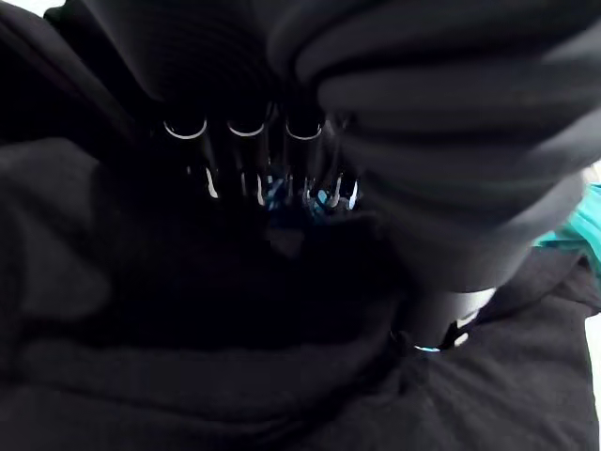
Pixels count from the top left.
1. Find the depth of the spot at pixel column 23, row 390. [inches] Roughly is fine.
4 in
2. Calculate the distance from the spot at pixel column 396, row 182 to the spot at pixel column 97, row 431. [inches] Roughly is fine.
5 in
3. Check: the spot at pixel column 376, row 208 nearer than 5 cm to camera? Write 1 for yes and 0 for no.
0
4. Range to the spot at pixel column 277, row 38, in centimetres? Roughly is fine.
5 cm
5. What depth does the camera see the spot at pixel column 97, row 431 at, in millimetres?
98 mm
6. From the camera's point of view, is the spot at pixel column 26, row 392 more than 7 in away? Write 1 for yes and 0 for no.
0
